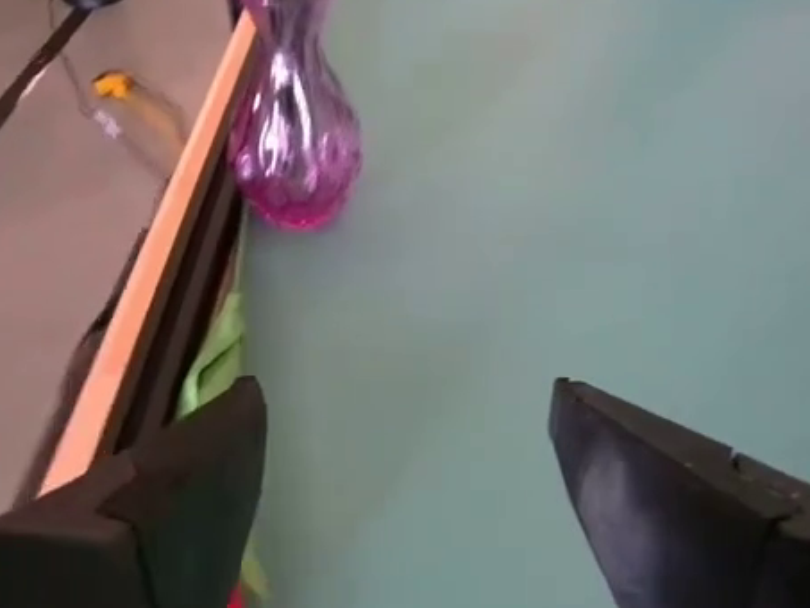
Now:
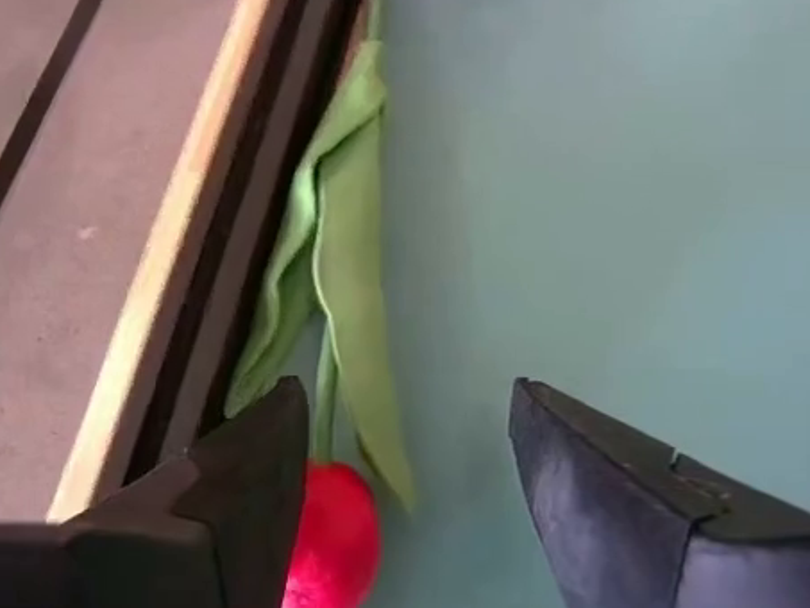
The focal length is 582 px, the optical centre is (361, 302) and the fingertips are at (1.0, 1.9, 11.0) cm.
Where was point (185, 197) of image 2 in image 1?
[110, 397]
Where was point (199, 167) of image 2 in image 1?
[119, 376]
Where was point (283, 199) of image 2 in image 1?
[174, 403]
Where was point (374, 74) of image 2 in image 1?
[237, 314]
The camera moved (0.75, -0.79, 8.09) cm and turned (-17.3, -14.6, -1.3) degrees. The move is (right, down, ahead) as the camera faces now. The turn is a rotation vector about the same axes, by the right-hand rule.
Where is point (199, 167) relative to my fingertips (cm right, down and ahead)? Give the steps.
In image 1: (119, 376)
Lens distortion: small
Without the rotation = (119, 376) rotated by (17.3, 14.6, 1.3) degrees = (280, 195)
Shift in x = 280 - 199 = 81 px
Pixels from centre = 280 - 361 = -81 px
Depth = (focal length * move right - pixels from centre * move ahead) / shift = (582 * 0.75 - (-81) * 8.09) / 81 = (436.5 - (-655.29)) / 81 = 1091.79 / 81 = 13.5 cm
Right of the camera = (x - centre x) * depth / focal length = (199 - 361) * 13.5 / 582 = -3.8 cm
Down from the camera = (y - centre y) * depth / focal length = (167 - 302) * 13.5 / 582 = -3.1 cm
From the fingertips = (right, down, depth) - fingertips = (-3.8, -3.1, 13.5) - (1.0, 1.9, 11.0) = (-4.8, -5.0, 2.5) cm
Would the fingertips close on that exact spot? no
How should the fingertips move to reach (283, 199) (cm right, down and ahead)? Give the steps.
In image 1: (174, 403)
Lens distortion: small
Without the rotation = (174, 403) rotated by (17.3, 14.6, 1.3) degrees = (330, 222)
Shift in x = 330 - 283 = 47 px
Pixels from centre = 330 - 361 = -31 px
Depth = (focal length * move right - pixels from centre * move ahead) / shift = (582 * 0.75 - (-31) * 8.09) / 47 = (436.5 - (-250.79)) / 47 = 687.29 / 47 = 14.6 cm
Right of the camera = (x - centre x) * depth / focal length = (283 - 361) * 14.6 / 582 = -2.0 cm
Down from the camera = (y - centre y) * depth / focal length = (199 - 302) * 14.6 / 582 = -2.6 cm
From the fingertips = (right, down, depth) - fingertips = (-2.0, -2.6, 14.6) - (1.0, 1.9, 11.0) = (-3.0, -4.5, 3.6) cm
Would the fingertips close on that exact spot? no
